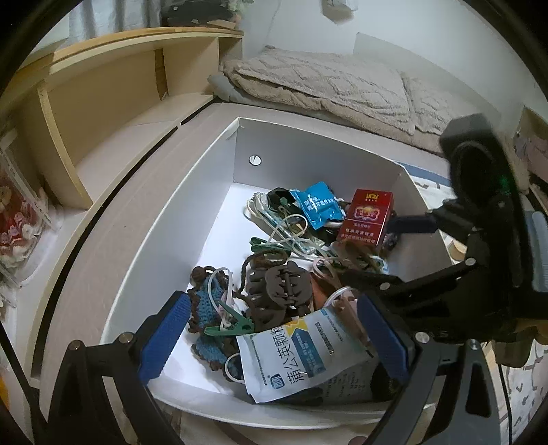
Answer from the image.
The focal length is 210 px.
I'm checking: the spot at pixel (239, 331) further than 3 inches from the camera? Yes or no?
yes
Can you tell how far the spot at pixel (312, 320) is from the camera in inches? Just the number.
6.6
How far back from the lens is the spot at pixel (121, 168) in inches? Just the number.
13.0
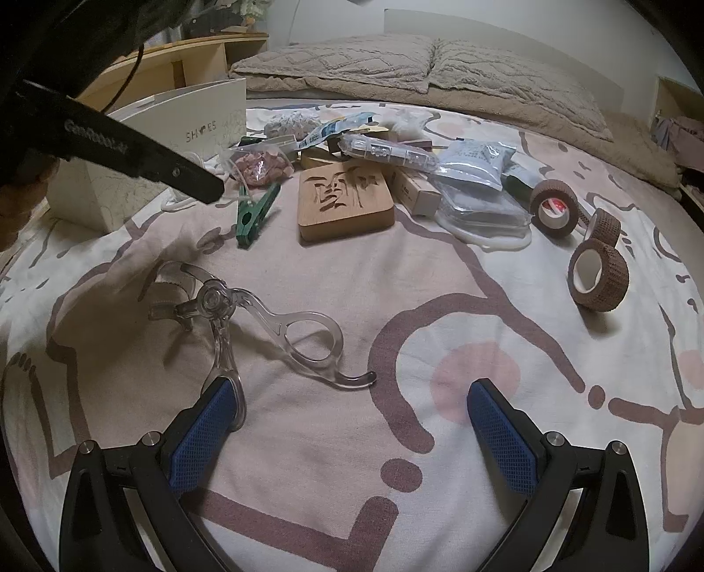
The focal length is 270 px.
I'm checking: the spot at pixel (438, 206) further than 4 inches from the camera? Yes or no?
yes
Can you tell how far the spot at pixel (425, 141) is from the camera in inches? Just the number.
8.8
How far back from the lens is the spot at pixel (216, 293) in inches? Just the number.
4.5
